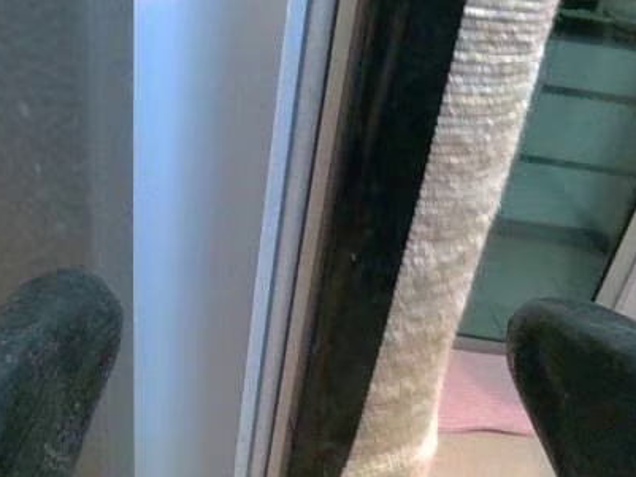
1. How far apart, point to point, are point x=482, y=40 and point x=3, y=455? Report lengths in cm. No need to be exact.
8 cm
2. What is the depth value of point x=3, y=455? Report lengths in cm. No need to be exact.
6 cm
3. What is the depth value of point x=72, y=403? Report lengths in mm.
79 mm
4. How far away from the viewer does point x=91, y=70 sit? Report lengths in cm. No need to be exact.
10 cm
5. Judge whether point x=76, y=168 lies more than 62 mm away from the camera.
Yes
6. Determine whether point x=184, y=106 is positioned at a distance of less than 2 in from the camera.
No
